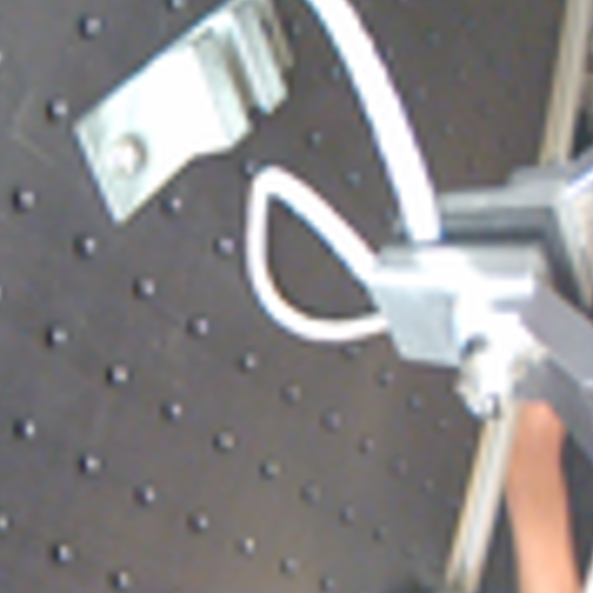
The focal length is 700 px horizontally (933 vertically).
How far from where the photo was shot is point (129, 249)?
0.230 m

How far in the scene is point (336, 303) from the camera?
11.49 inches

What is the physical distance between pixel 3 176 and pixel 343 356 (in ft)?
0.499

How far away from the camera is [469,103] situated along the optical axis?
34.7 centimetres

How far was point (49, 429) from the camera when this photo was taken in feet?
0.703

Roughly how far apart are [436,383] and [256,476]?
11.1 cm

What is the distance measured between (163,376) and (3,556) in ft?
0.237

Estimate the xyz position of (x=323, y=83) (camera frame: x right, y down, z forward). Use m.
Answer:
(0.011, -0.066, 0.283)

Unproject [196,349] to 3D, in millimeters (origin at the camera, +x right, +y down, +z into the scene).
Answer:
(-36, 14, 248)

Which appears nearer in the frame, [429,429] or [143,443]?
[143,443]

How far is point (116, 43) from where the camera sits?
0.732 feet

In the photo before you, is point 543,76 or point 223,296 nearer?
point 223,296

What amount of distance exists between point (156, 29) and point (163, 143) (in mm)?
30

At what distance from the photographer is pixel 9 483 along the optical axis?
0.206 m

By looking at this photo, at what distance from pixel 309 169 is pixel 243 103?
4.3 cm

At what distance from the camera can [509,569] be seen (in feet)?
1.383

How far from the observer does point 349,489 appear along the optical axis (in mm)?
303

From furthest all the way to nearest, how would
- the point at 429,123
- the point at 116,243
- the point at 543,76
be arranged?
the point at 543,76
the point at 429,123
the point at 116,243

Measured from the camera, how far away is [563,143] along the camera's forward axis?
1.437ft

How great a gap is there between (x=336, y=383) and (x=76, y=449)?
4.56 inches

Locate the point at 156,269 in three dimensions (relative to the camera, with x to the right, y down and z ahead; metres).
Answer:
(-0.048, -0.007, 0.237)

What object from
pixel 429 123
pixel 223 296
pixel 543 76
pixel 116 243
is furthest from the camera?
pixel 543 76

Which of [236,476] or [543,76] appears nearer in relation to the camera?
[236,476]
